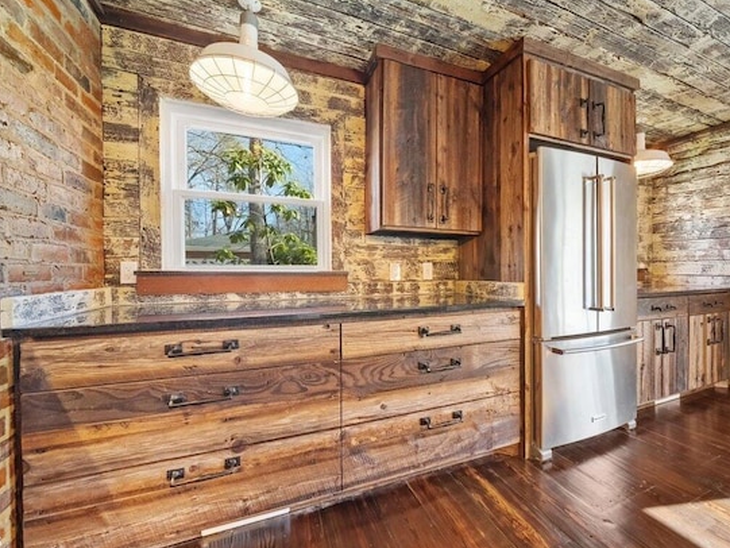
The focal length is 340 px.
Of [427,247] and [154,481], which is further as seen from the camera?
[427,247]

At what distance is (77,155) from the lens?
165cm

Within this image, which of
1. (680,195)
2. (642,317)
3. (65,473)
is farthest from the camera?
(680,195)

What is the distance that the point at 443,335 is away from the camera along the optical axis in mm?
1754

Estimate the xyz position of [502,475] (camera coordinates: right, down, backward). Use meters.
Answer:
(0.75, 1.10, -1.79)

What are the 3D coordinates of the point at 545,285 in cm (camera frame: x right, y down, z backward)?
(105, 7, -190)

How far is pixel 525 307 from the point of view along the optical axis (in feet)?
6.34

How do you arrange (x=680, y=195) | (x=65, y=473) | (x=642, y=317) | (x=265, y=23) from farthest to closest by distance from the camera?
(x=680, y=195), (x=642, y=317), (x=265, y=23), (x=65, y=473)

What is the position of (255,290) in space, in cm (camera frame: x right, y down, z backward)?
(-65, 10, -209)

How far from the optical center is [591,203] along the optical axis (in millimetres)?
1995

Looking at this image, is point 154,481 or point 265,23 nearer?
point 154,481

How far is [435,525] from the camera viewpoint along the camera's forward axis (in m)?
1.44

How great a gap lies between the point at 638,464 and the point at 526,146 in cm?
191

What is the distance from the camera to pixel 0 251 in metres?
1.20

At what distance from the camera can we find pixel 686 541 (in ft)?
4.14

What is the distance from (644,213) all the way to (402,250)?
3.07 metres

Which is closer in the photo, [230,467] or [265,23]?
[230,467]

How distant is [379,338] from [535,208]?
116 centimetres

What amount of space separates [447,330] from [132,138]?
1.96 m

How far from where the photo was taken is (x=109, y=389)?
130 cm

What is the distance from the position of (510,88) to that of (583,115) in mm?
501

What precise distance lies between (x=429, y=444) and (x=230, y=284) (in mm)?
1430

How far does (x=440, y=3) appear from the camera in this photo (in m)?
1.70
